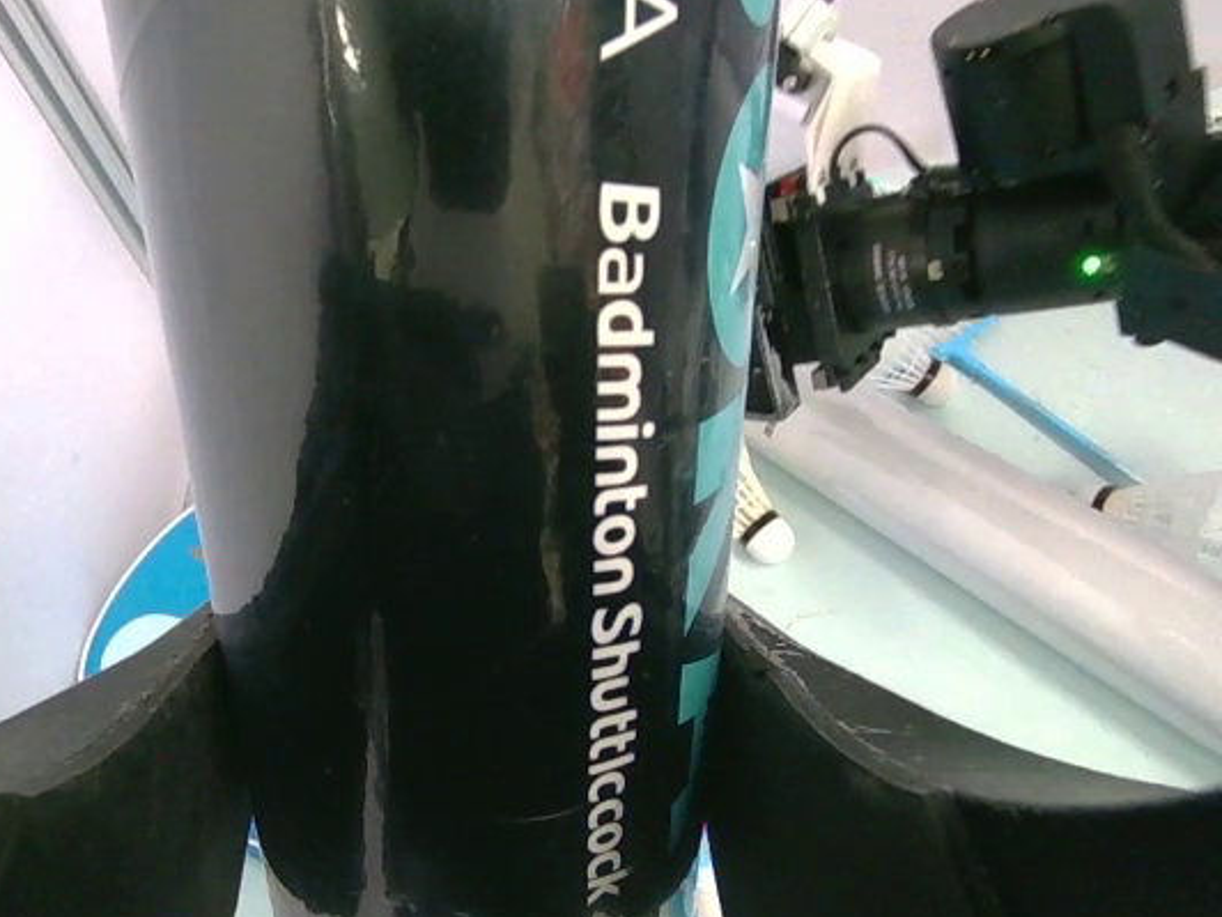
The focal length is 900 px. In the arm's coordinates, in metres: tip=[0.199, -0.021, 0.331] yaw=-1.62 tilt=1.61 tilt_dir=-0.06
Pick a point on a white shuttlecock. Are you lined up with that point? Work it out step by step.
White shuttlecock: at (759, 529)
Going straight down, the gripper lands at: (483, 602)
Offset right in the image ≈ 0.083 m
Offset up in the image ≈ 0.235 m
Image right, in the arm's axes = (cos(yaw), sin(yaw)) = (cos(-1.62), sin(-1.62)) = (-0.049, -0.999)
Image up, in the arm's axes = (-sin(yaw), cos(yaw)) = (0.999, -0.049)
Move = offset right × image right + offset up × image up = 0.083 × (-0.049, -0.999) + 0.235 × (0.999, -0.049) = (0.231, -0.094) m
Target = tip + move = (0.199, -0.021) + (0.231, -0.094) = (0.430, -0.115) m
Distance to move = √(0.231² + (-0.094)²) = 0.249 m
Lined up (within 0.02 m)? 0.249 ≥ 0.02, so no
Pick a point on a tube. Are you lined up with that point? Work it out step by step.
Tube: at (449, 178)
Going straight down, the gripper lands at: (483, 602)
Offset right in the image ≈ 0.019 m (measured in the arm's xy plane; from this camera angle, the point appears left of the landing spot)
Offset up in the image ≈ -0.018 m (measured in the arm's xy plane; from this camera angle, the point appears above the landing spot)
Image right, in the arm's axes = (cos(yaw), sin(yaw)) = (cos(-1.62), sin(-1.62)) = (-0.049, -0.999)
Image up, in the arm's axes = (-sin(yaw), cos(yaw)) = (0.999, -0.049)
Move = offset right × image right + offset up × image up = 0.019 × (-0.049, -0.999) + (-0.018) × (0.999, -0.049) = (-0.019, -0.018) m
Target = tip + move = (0.199, -0.021) + (-0.019, -0.018) = (0.180, -0.039) m
Distance to move = √((-0.019)² + (-0.018)²) = 0.026 m
Lined up (within 0.02 m)? 0.026 ≥ 0.02, so no
